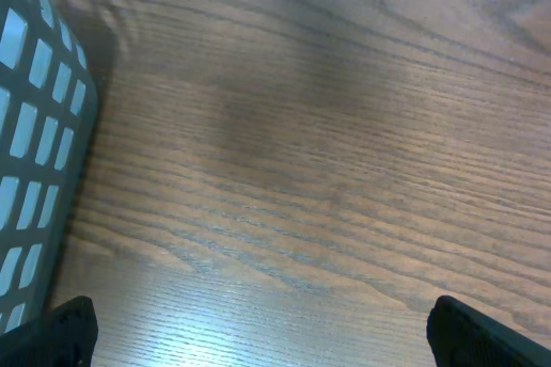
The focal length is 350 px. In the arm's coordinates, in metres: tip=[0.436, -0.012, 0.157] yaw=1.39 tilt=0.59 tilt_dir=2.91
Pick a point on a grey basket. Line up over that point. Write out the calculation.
Grey basket: pixel (8, 94)
Where the gripper would land: (252, 267)
Gap right in the picture ≈ -0.108 m
Gap up in the picture ≈ 0.082 m
Picture right, in the arm's axes = (cos(yaw), sin(yaw)) = (cos(1.39), sin(1.39)) = (0.180, 0.984)
Picture up, in the arm's axes = (-sin(yaw), cos(yaw)) = (-0.984, 0.180)
Move = gap right × picture right + gap up × picture up = -0.108 × (0.180, 0.984) + 0.082 × (-0.984, 0.180) = (-0.100, -0.092) m
Goal = tip + move = (0.436, -0.012) + (-0.100, -0.092) = (0.336, -0.104) m
Length of the move = √((-0.100)² + (-0.092)²) = 0.136 m
Lined up before the move (within 0.02 m)? 0.136 ≥ 0.02, so no
